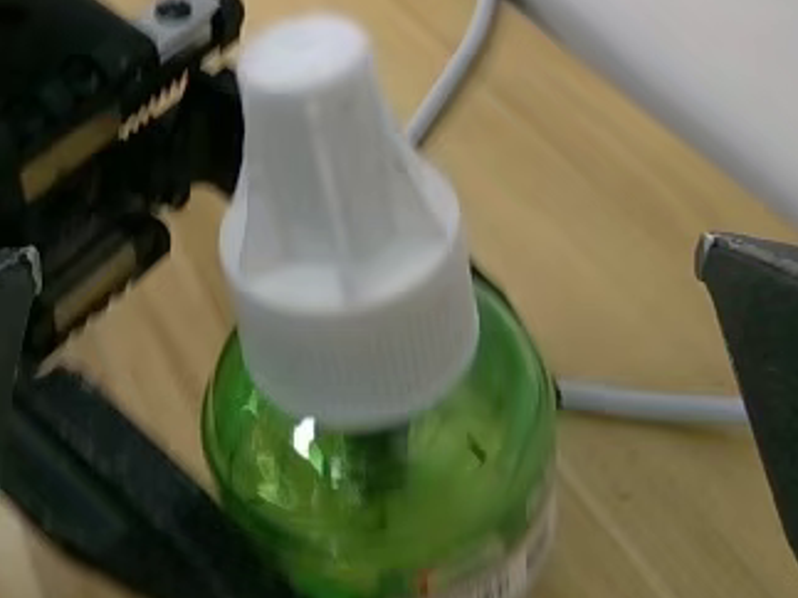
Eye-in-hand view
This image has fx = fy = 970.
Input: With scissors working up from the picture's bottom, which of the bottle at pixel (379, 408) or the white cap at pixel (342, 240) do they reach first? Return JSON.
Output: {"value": "the bottle"}
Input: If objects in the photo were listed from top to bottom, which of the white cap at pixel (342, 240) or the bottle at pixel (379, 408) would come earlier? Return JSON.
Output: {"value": "the white cap"}
